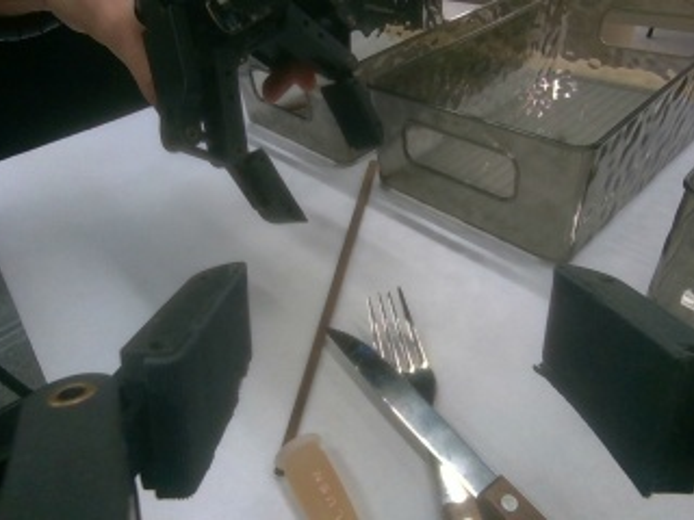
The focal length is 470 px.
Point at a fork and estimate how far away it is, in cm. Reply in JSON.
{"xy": [395, 334], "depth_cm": 24.7}
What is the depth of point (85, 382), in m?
0.066
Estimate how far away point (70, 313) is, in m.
0.290
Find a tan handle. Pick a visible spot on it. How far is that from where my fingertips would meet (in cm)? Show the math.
Where the fingertips would meet: pixel (392, 287), depth ≈ 11.2 cm
Tan handle: pixel (302, 460), depth ≈ 18.7 cm
Forward = object depth - fingertip depth = 18.7 - 11.2 = 7.5 cm
Right of the fingertips ≈ -3.0 cm
Down from the fingertips ≈ 7.3 cm
Distance = √(forward² + right² + down²) = √(7.5² + (-3.0)² + 7.3²) = 10.9 cm
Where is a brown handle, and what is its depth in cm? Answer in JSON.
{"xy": [497, 495], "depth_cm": 17.3}
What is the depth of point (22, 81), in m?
1.097
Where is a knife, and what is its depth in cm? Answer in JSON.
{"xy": [408, 410], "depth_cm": 20.9}
